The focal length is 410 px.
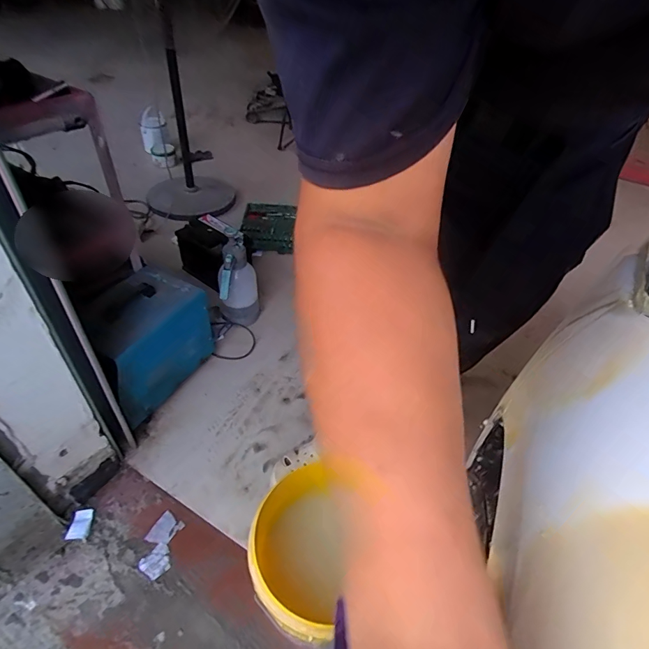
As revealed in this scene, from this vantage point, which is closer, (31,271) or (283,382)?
(31,271)

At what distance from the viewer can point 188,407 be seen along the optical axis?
109.8cm

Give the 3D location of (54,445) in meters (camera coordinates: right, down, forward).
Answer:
(-0.517, 0.232, 0.777)

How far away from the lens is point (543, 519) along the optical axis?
8.98 inches

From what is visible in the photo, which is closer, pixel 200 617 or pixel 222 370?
pixel 200 617

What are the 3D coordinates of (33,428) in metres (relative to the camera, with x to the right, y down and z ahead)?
(-0.517, 0.186, 0.723)

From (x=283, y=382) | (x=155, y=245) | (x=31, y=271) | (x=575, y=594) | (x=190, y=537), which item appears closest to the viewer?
(x=575, y=594)

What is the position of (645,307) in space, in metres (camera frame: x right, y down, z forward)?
(0.264, -0.014, 0.334)

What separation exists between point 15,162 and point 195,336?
0.653m

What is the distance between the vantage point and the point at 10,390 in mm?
654

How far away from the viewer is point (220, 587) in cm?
81.9

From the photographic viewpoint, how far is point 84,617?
2.492ft

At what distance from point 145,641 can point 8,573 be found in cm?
29.2

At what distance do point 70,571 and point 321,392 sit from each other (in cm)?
90.6

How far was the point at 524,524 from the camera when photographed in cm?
23.3

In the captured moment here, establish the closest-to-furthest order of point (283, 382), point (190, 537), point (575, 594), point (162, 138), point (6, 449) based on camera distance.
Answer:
point (575, 594), point (6, 449), point (190, 537), point (283, 382), point (162, 138)

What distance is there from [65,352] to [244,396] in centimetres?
50.8

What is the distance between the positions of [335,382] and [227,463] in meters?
0.884

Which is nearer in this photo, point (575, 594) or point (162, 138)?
point (575, 594)

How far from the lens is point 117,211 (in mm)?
1335

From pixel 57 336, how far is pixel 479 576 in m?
0.751

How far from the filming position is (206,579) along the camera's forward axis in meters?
0.828

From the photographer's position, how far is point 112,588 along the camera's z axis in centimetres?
79.8
